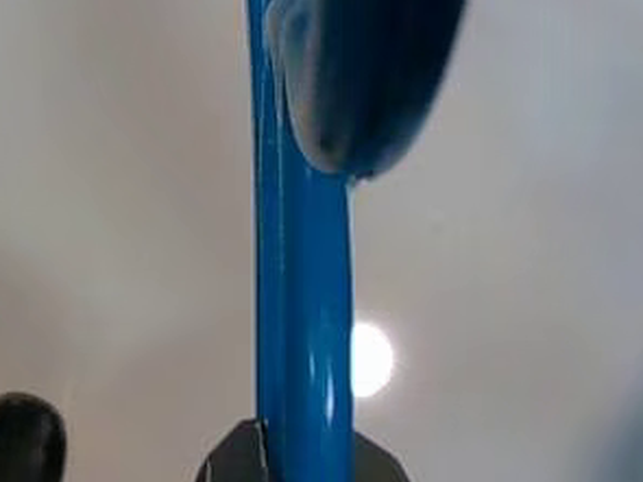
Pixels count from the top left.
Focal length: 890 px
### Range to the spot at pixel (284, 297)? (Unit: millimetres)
About 78 mm.

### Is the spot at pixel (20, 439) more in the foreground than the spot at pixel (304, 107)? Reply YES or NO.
NO.

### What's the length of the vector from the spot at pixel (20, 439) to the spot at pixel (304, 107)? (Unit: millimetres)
About 585 mm.

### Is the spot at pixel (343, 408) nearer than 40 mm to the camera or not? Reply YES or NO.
NO.

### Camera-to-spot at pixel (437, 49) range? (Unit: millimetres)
About 69 mm.

